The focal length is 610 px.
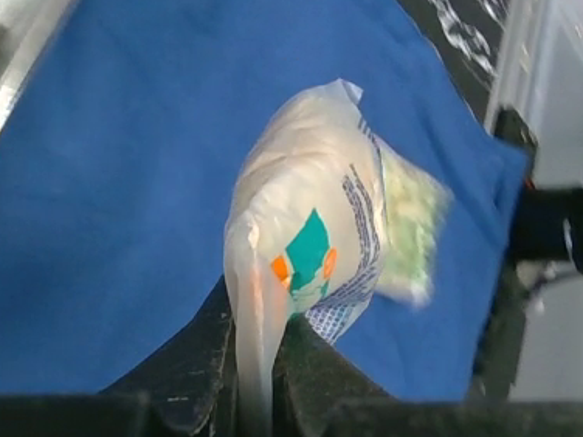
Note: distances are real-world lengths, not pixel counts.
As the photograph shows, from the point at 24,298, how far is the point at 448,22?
37.2cm

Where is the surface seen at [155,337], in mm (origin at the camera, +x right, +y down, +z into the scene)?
(-58, 50, 256)

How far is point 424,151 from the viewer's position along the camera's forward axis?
41.4 centimetres

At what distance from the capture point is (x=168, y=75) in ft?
0.86

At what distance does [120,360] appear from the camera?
24.4cm

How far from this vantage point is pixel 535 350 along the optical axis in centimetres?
57.1

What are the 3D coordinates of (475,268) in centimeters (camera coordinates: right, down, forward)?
(13.7, 3.7, 46.1)

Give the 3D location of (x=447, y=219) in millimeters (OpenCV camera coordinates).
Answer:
(108, 0, 428)

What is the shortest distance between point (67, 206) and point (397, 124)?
0.762ft

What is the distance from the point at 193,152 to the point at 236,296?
0.18 m

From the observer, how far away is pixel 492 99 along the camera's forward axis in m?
0.51

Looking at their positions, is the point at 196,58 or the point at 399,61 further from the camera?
the point at 399,61

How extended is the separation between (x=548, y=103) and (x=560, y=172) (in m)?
0.07

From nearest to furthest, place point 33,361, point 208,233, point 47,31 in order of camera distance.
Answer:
point 47,31, point 33,361, point 208,233

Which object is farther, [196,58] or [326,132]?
[196,58]

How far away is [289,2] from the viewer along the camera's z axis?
318 mm

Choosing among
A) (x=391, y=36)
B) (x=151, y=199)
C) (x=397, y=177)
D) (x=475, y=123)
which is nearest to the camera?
(x=151, y=199)

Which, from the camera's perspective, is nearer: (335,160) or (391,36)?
(335,160)

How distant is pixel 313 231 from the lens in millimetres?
114

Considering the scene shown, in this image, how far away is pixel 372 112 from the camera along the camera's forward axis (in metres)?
0.37

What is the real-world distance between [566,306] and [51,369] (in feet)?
1.80

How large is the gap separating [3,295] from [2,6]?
0.10 meters

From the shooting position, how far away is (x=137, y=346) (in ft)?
0.82
